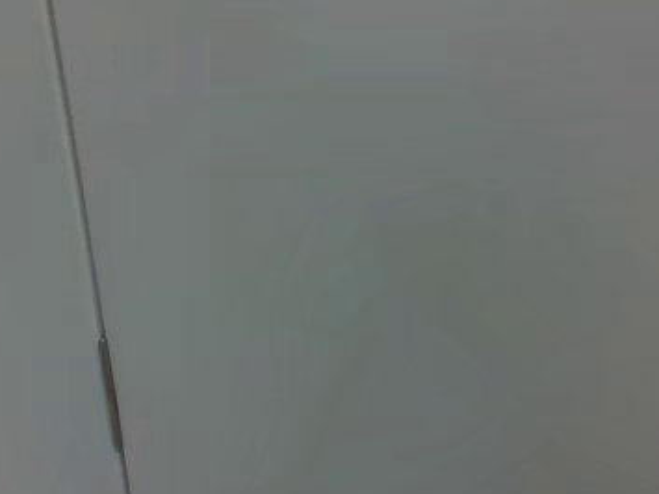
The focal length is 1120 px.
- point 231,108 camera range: 39.8 centimetres.
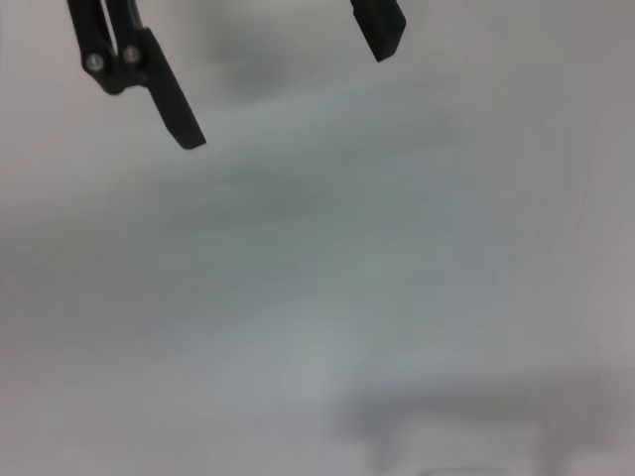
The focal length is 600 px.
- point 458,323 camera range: 23.2 centimetres.
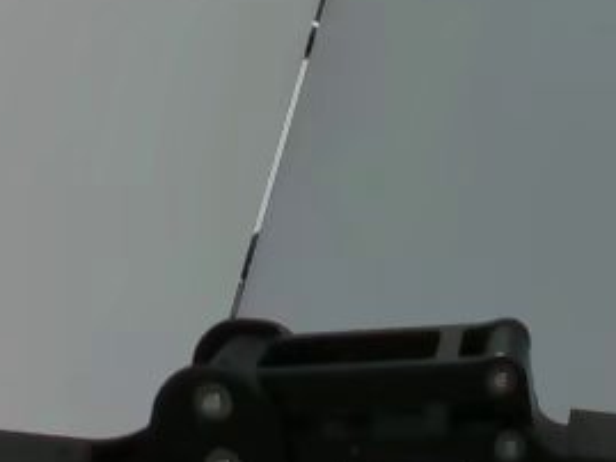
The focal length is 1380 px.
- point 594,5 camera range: 71.6 centimetres.
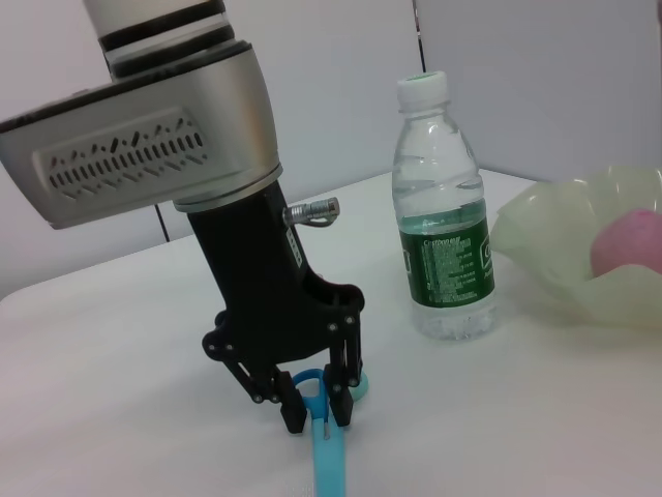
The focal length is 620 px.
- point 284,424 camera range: 39.0 centimetres.
